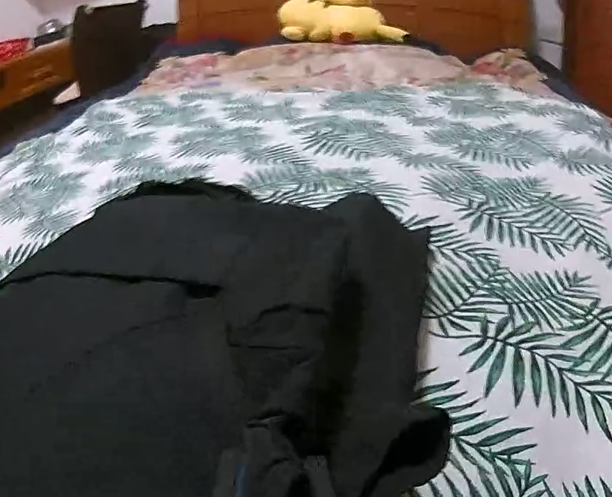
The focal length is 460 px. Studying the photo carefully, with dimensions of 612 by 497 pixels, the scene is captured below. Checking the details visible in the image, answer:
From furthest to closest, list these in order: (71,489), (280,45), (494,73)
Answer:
(280,45) > (494,73) > (71,489)

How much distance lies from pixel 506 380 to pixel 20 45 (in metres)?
2.28

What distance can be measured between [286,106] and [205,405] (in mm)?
819

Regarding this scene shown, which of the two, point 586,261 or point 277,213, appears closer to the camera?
point 277,213

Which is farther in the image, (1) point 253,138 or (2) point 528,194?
(1) point 253,138

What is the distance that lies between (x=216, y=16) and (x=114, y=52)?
547mm

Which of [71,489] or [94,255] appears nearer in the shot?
[71,489]

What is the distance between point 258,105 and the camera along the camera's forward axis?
3.038ft

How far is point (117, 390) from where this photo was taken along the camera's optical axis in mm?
142

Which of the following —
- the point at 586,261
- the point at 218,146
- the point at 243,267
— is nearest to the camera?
the point at 243,267

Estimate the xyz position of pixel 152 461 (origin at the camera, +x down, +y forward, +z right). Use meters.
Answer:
(0.064, 0.123, -0.047)

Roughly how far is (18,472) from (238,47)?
181.0 cm

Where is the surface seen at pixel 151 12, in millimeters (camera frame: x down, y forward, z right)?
(-1204, 1963, -708)

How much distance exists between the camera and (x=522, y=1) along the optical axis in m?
1.56

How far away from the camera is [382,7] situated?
1670 mm

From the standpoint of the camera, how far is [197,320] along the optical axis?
17.7 cm

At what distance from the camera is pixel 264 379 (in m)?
0.15

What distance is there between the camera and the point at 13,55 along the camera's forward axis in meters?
1.67

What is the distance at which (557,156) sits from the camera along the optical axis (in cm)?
53.1

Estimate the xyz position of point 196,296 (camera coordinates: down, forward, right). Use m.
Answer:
(0.021, 0.197, -0.048)

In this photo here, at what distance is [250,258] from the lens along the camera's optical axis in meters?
0.22

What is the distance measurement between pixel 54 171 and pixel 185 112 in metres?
0.33

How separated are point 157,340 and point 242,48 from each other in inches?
67.74
